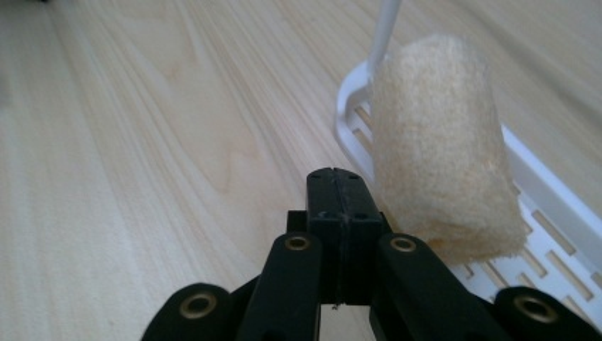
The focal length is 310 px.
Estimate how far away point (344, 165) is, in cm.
15.7
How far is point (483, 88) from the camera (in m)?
0.11
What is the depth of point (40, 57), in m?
0.19
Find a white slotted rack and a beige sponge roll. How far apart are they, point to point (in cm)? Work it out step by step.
White slotted rack: pixel (561, 213), depth ≈ 13.5 cm
Beige sponge roll: pixel (439, 149), depth ≈ 10.3 cm
Difference in the image plane ≈ 7.3 cm
Depth difference = 13.5 − 10.3 = 3.2 cm
Distance = √(difference in the image plane² + depth difference²) = √(7.3² + 3.2²) = 8.0 cm
